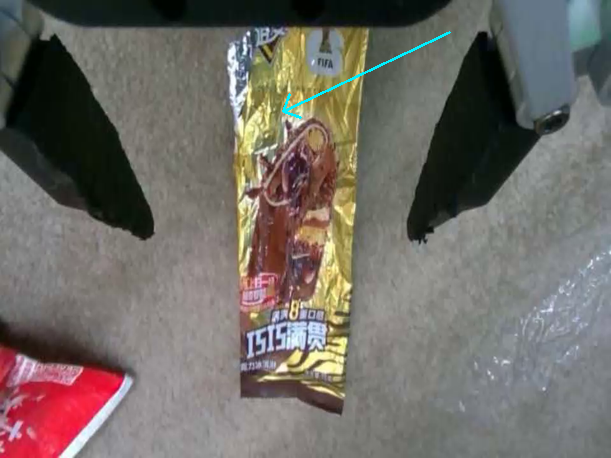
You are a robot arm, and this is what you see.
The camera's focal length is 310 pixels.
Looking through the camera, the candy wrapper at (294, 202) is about 182 millimeters away.
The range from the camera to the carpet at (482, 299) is 208 millimeters.
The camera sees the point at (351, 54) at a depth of 152 millimeters.
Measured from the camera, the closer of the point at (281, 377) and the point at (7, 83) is the point at (7, 83).
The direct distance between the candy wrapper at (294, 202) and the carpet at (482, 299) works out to 138 millimeters.
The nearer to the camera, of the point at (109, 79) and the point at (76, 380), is the point at (109, 79).
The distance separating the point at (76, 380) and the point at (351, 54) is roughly 253 millimeters.
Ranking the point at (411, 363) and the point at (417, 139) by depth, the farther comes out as the point at (411, 363).
